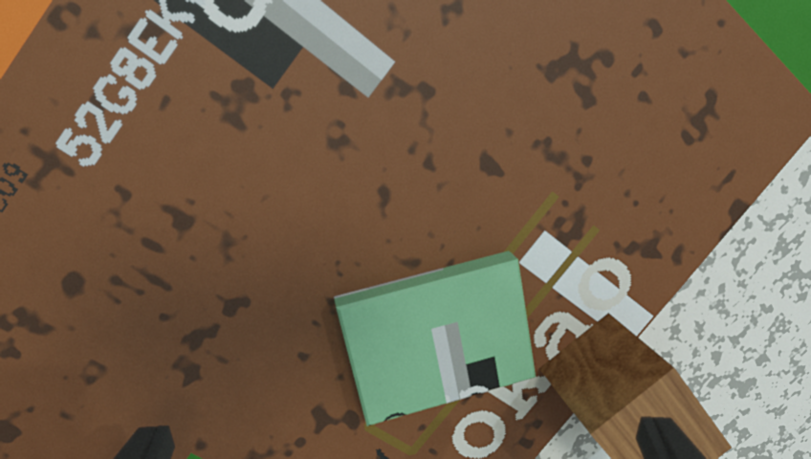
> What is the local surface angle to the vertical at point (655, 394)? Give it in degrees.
90
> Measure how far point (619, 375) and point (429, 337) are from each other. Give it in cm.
5.2
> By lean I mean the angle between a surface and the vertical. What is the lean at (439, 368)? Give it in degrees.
90
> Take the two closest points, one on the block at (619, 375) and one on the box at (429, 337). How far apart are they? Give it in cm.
0.5
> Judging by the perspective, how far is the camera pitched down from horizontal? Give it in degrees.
70
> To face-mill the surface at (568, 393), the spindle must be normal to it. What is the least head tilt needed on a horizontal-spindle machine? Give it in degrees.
0
